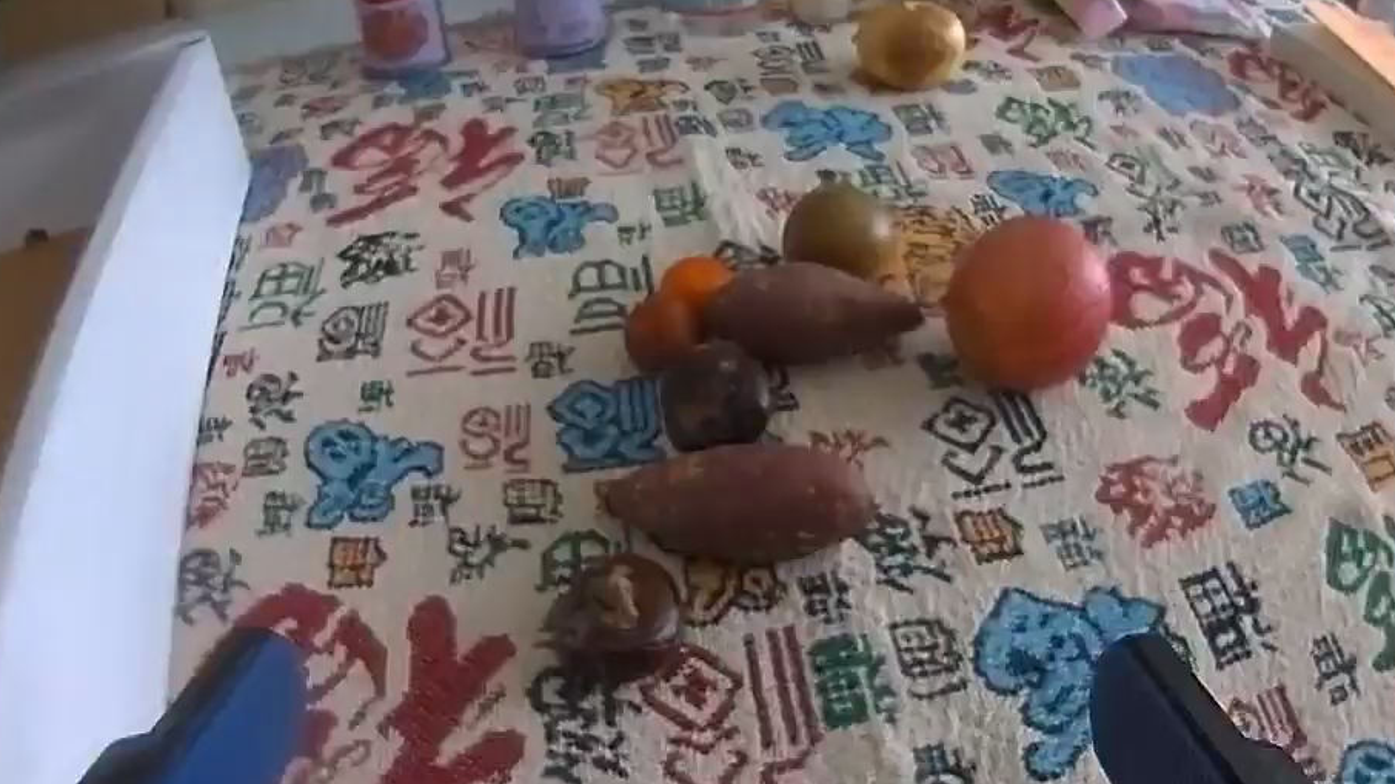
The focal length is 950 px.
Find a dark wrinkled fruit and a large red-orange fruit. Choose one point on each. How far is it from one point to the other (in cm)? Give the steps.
Dark wrinkled fruit: at (716, 392), depth ≈ 33.3 cm
Large red-orange fruit: at (1024, 301), depth ≈ 33.5 cm
Difference across the image ≈ 11.9 cm
Depth difference = 33.5 - 33.3 = 0.2 cm
Distance = sqrt(difference across the image^2 + depth difference^2) = sqrt(11.9^2 + 0.2^2) = 11.9 cm
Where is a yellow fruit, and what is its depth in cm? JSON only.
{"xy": [913, 43], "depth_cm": 55.4}
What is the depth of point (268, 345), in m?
0.43
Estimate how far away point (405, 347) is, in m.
0.42
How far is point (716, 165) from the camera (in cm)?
51.9
